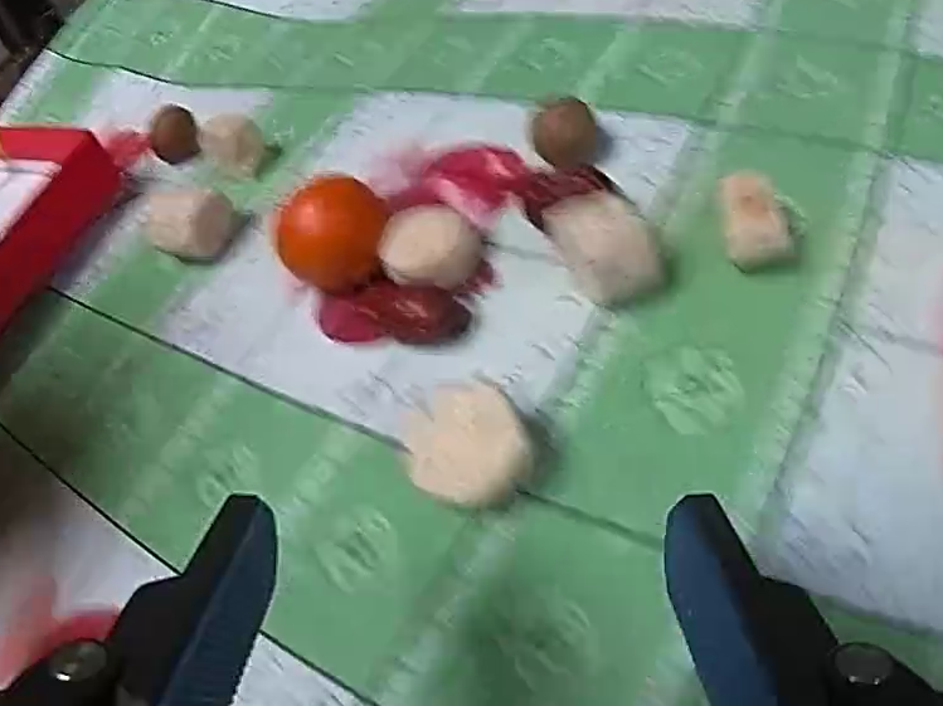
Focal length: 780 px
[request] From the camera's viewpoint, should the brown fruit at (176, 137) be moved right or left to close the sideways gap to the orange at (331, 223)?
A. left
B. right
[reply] B
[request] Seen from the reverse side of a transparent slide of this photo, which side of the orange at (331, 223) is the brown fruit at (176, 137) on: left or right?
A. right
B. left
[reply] A
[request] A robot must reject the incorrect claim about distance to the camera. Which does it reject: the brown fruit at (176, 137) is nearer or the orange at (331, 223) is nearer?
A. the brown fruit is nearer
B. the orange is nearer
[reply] A
